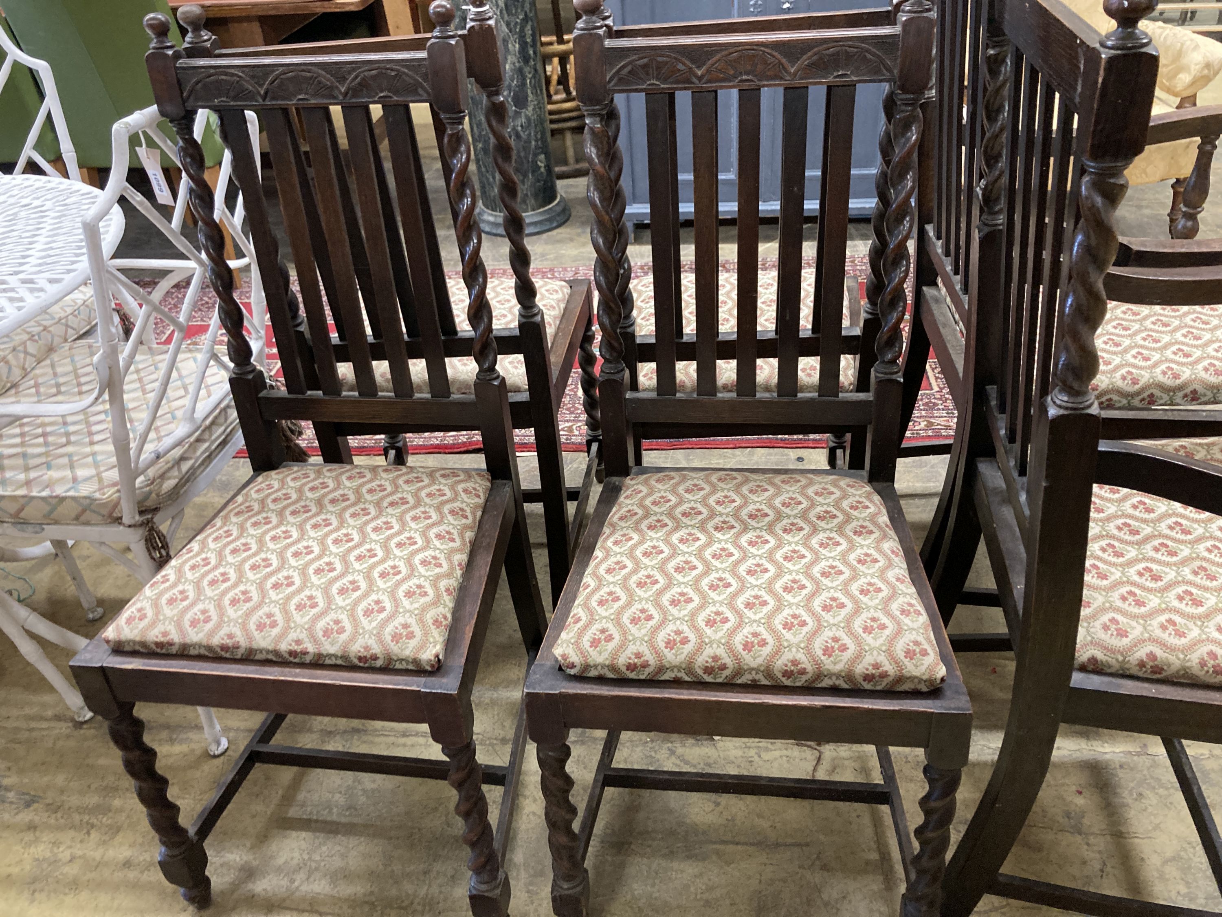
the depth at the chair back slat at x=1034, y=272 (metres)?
Estimated at 1.403 metres.
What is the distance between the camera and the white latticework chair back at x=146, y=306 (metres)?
I'd estimate 1.764 metres.
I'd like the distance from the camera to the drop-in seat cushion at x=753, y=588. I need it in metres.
The camera is 1.504 metres from the drop-in seat cushion at x=753, y=588.
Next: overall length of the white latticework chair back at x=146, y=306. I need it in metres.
It's 0.548 metres long.
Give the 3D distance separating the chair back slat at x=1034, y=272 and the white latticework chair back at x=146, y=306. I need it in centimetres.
Around 106.6 centimetres, point to point.
